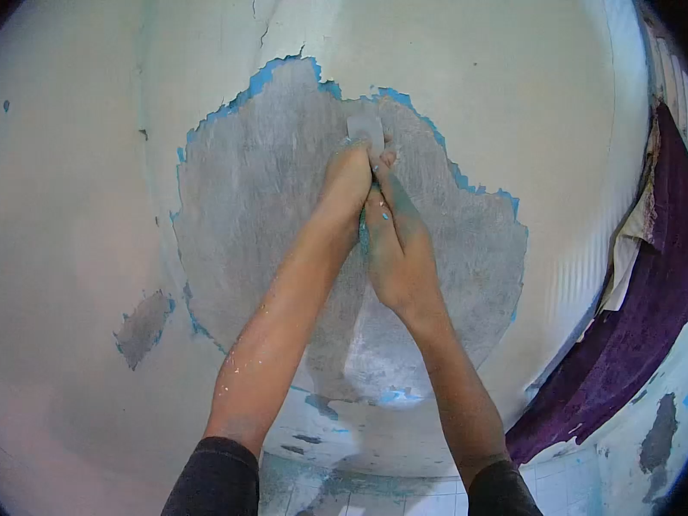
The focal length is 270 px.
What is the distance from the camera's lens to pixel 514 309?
39.6cm

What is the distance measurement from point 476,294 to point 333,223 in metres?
0.29

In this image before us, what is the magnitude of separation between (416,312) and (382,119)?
22.2cm

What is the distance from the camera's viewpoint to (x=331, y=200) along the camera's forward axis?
0.756 ft

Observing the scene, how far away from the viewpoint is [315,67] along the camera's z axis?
0.26 metres

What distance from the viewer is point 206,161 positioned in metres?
0.34

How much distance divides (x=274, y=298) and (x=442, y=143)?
0.866 ft

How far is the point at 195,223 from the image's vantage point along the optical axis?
16.10 inches

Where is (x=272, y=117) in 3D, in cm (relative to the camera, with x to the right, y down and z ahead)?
(-9.0, -18.4, 30.1)

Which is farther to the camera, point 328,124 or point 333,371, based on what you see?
point 333,371

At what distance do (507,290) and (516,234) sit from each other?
103 mm

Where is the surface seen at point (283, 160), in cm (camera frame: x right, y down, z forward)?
(-8.0, -13.2, 33.4)

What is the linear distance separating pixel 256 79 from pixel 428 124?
8.93 inches

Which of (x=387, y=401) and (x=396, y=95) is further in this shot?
(x=387, y=401)

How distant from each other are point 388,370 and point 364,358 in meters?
0.06

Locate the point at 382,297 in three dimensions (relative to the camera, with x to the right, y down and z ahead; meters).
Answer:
(0.032, 0.032, 0.216)

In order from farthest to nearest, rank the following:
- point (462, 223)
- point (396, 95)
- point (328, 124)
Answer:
point (462, 223) > point (328, 124) > point (396, 95)

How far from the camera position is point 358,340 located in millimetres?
493

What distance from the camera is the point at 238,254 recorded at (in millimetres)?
432

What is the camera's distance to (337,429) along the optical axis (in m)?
0.75

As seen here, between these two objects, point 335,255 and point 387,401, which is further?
point 387,401

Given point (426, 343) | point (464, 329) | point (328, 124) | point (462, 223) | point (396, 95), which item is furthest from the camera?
point (464, 329)

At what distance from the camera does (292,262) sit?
0.757ft
